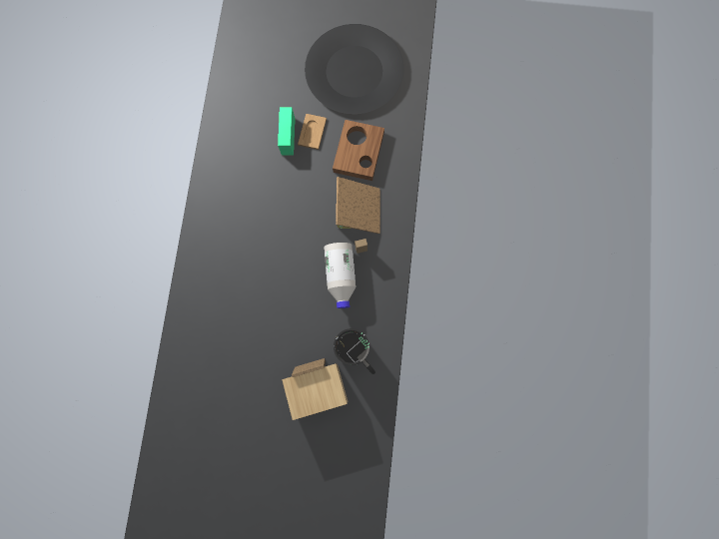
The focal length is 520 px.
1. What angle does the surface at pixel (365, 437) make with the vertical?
about 90°
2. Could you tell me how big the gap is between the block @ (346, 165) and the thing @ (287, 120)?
about 4.2 inches
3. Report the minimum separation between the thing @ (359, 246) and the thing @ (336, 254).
about 0.3 inches
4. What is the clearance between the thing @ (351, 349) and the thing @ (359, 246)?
about 7.4 inches
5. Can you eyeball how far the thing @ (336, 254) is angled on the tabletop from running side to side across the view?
about 85°
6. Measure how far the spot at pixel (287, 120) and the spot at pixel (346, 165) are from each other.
about 7.0 inches
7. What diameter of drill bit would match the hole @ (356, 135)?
about 2.0 inches
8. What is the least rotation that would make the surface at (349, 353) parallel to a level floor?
about 0°
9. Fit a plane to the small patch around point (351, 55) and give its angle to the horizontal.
about 0°
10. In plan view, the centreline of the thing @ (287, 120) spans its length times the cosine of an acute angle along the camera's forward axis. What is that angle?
about 4°
